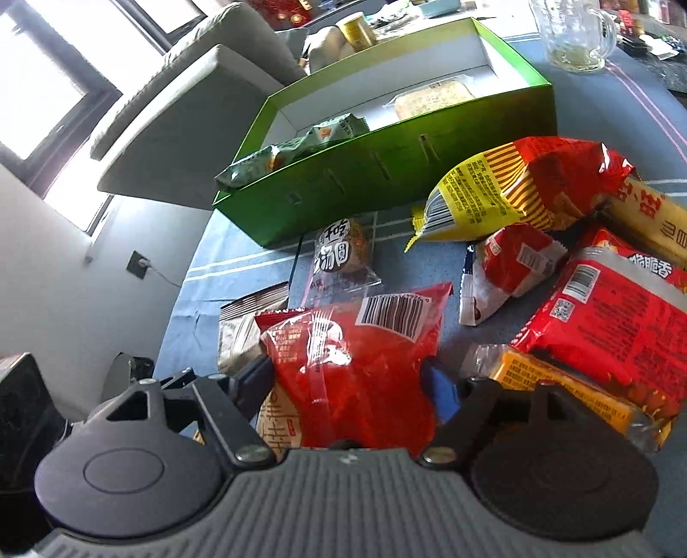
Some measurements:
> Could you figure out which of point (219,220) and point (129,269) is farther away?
Point (129,269), it's more distant.
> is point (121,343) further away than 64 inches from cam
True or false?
False
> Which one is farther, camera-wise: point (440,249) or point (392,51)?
Point (392,51) is the more distant one.
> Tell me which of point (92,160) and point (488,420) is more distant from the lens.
Point (92,160) is farther.
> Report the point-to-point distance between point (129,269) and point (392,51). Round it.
Somewhere around 44 inches.
